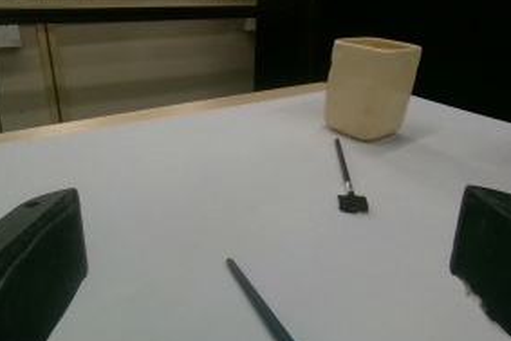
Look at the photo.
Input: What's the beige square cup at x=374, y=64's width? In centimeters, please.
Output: Measured across, the beige square cup at x=374, y=64 comes to 9.9 centimeters.
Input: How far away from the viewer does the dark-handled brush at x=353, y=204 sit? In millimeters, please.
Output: The dark-handled brush at x=353, y=204 appears at a camera distance of 343 millimeters.
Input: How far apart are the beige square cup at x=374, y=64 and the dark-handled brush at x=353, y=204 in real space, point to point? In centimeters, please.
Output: Between the beige square cup at x=374, y=64 and the dark-handled brush at x=353, y=204, the distance is 18.3 centimeters.
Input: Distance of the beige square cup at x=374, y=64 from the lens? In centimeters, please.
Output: The estimated depth of the beige square cup at x=374, y=64 from the camera is 43.4 centimeters.
